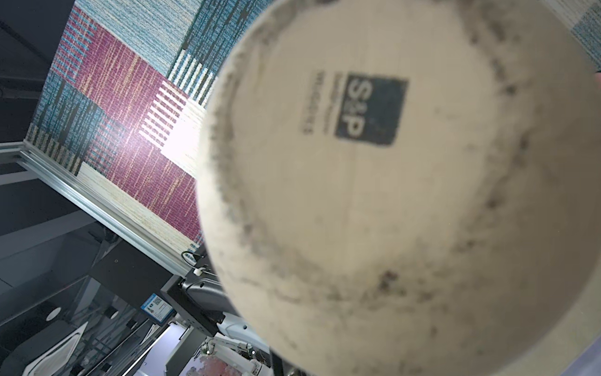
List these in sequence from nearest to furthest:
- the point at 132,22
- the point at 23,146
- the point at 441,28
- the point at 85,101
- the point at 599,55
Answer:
the point at 441,28 → the point at 599,55 → the point at 132,22 → the point at 85,101 → the point at 23,146

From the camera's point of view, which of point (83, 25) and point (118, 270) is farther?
point (118, 270)

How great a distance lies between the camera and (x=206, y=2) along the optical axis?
27.47 inches

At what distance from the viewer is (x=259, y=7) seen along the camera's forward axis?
677 mm

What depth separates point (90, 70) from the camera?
2.566ft

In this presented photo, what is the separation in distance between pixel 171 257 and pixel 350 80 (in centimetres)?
84.8

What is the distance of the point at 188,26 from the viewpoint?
71.5 centimetres

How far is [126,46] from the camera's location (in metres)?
0.753

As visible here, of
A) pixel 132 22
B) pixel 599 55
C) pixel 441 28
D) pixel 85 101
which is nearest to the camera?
pixel 441 28

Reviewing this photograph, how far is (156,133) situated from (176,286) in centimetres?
42.1

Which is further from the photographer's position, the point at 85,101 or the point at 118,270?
the point at 118,270

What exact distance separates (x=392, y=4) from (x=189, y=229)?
82.0cm

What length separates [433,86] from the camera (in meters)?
0.046

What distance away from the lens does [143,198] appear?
2.696 feet

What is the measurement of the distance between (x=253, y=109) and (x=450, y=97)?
0.104ft

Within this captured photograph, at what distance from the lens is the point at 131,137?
2.610ft

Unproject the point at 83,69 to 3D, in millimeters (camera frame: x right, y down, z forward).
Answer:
(-458, -235, 786)

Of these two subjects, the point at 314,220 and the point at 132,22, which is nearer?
the point at 314,220

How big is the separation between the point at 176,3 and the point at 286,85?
0.772m

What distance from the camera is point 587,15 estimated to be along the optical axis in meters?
0.542

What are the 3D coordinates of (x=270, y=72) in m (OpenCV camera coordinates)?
(-0.004, -0.018, 0.056)

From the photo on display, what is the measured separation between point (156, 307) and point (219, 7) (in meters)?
0.728

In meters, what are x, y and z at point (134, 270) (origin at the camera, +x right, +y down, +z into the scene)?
(-0.435, 0.211, 0.914)
